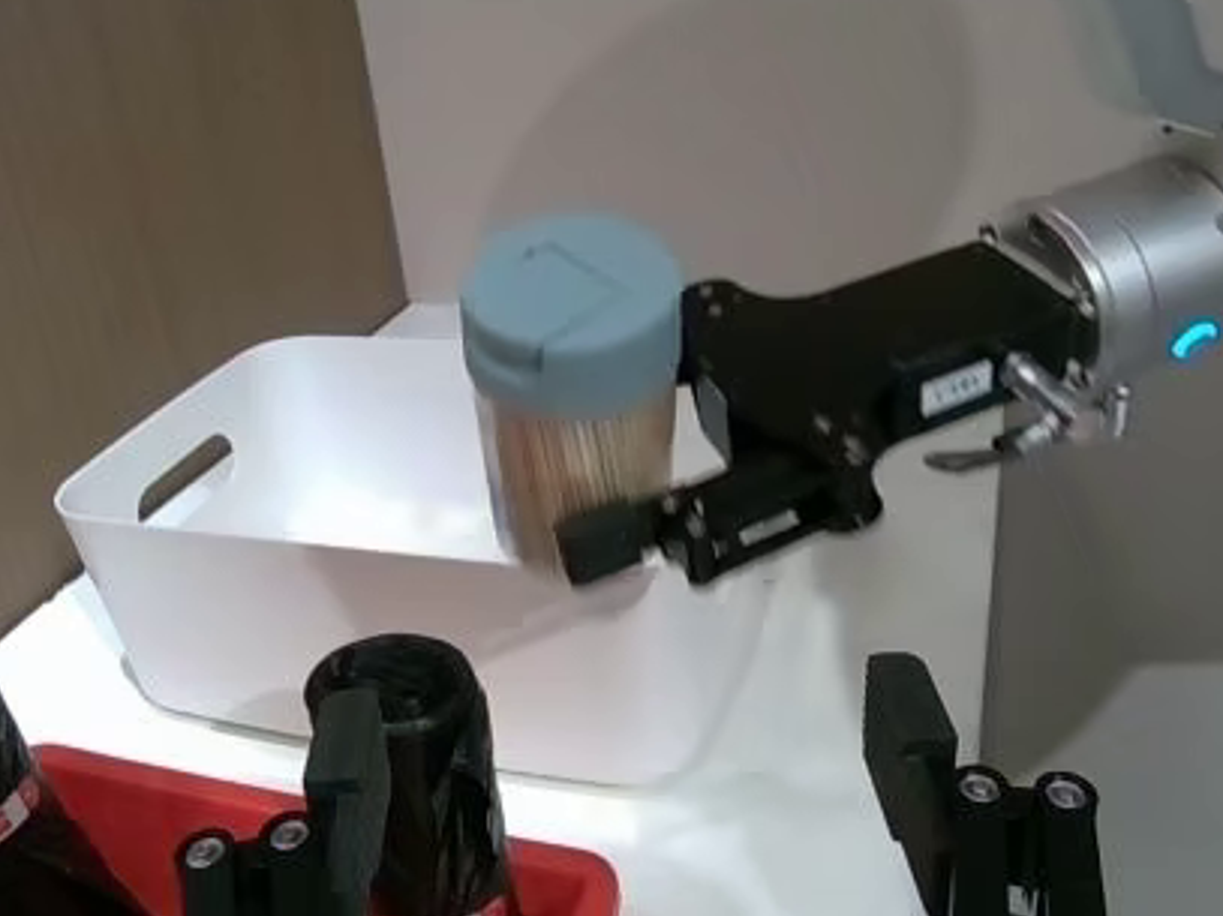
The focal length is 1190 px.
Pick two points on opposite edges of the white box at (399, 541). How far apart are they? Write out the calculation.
True size ≈ 34.3 cm
Edge pixels: (62, 487), (768, 601)
Size in the image = √((768 - 62)² + (601 - 487)²) = 715 px
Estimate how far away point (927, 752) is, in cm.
15.7
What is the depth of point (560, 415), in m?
0.286
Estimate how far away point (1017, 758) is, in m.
1.025
